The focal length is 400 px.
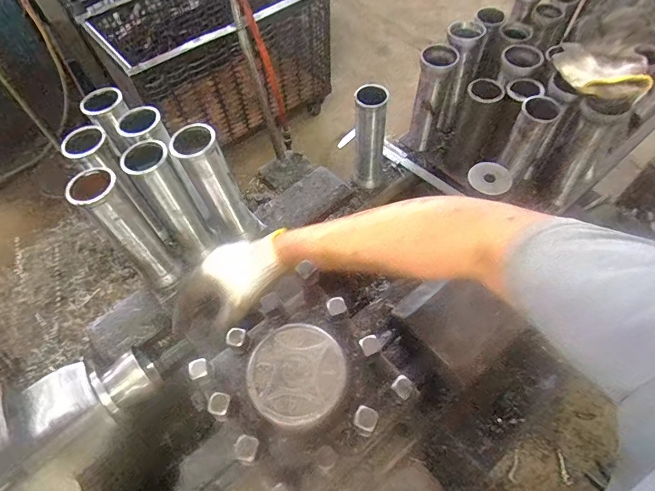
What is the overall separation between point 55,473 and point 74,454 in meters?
0.02

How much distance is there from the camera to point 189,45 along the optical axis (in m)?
1.40

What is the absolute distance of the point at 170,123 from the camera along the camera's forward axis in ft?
5.12

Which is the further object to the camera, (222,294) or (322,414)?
(222,294)

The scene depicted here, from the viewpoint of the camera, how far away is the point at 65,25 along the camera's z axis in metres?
1.63

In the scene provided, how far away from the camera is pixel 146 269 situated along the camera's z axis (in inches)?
20.54

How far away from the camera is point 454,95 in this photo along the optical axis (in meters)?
0.73

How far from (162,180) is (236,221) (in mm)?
128

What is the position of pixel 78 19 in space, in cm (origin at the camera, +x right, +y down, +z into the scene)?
(-93.0, -84.5, 147.7)

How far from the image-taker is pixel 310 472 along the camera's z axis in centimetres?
33.0

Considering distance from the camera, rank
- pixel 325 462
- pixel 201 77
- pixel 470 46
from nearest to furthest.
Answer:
pixel 325 462, pixel 470 46, pixel 201 77

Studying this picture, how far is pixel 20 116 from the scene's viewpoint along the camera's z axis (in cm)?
182.8

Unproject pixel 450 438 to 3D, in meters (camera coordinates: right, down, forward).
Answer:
(0.150, 0.235, 0.493)

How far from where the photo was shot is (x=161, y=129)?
476mm

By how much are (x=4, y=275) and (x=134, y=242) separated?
108.8 centimetres

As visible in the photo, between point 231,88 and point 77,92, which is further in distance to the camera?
point 77,92

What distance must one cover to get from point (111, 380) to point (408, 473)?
338 millimetres

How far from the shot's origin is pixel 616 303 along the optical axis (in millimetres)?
252

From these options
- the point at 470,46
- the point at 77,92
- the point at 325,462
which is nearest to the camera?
the point at 325,462

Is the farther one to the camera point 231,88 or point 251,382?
point 231,88

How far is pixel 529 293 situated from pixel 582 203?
0.89 metres

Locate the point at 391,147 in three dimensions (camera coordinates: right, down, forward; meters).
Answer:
(0.120, -0.186, 0.765)

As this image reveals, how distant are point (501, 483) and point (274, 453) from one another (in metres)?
1.15
